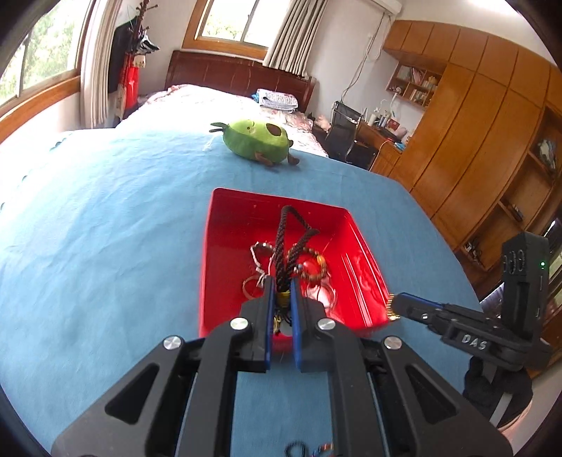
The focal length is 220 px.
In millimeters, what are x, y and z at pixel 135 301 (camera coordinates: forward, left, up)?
(217, 186, -89)

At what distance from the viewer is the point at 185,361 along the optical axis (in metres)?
0.064

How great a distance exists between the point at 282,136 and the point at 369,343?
21.53 inches

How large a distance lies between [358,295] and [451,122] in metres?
1.961

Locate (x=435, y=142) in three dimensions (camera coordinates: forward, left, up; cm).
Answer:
(149.4, -139.2, 80.5)

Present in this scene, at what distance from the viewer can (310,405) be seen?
19.7cm

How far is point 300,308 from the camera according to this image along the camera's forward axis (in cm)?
9.1

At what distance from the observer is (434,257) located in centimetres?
53.5

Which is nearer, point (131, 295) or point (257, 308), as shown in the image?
point (257, 308)

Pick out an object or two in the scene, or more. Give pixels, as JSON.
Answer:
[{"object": "black cord necklace", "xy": [291, 236]}, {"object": "black glove", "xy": [491, 390]}]

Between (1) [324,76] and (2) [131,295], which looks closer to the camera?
(2) [131,295]

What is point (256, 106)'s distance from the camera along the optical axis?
6.535 ft

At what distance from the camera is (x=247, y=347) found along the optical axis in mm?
73

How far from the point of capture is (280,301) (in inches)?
4.64

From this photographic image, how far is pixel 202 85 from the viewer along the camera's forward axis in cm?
199.7

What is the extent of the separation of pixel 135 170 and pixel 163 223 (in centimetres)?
18.8

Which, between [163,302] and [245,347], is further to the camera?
[163,302]

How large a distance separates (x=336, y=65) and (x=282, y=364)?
3.087 meters
